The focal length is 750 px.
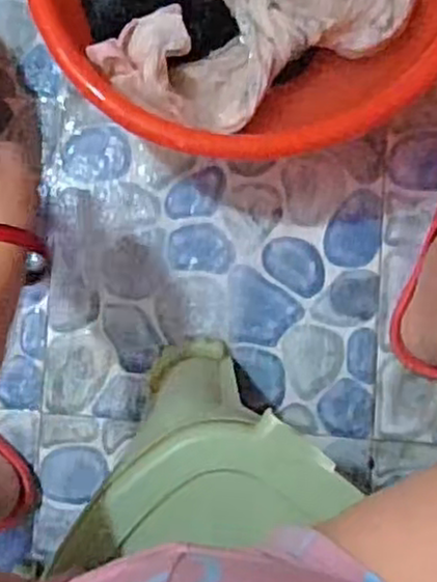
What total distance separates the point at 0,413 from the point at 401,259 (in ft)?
1.28

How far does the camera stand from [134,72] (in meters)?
0.62

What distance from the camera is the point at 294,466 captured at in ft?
1.65

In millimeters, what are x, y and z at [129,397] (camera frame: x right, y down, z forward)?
(-83, 98, 684)

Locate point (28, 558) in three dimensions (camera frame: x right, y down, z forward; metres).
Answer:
(-0.177, 0.248, 0.685)

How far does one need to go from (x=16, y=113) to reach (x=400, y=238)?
37.1cm

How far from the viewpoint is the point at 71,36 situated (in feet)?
1.97

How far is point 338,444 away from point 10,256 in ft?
1.18

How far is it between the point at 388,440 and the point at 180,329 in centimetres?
20.6

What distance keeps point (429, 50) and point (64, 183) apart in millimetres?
334

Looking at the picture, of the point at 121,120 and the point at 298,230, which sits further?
the point at 298,230

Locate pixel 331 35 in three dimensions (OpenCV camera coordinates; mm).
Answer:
(92, -212, 637)

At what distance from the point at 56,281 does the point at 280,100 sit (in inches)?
10.30

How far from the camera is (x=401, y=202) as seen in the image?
684 millimetres

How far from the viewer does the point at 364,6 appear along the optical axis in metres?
0.63

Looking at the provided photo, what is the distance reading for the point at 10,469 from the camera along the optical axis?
652 mm

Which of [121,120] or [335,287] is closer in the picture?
[121,120]

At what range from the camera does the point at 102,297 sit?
698mm

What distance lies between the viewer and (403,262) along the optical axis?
0.68 m

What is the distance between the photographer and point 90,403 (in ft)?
2.27
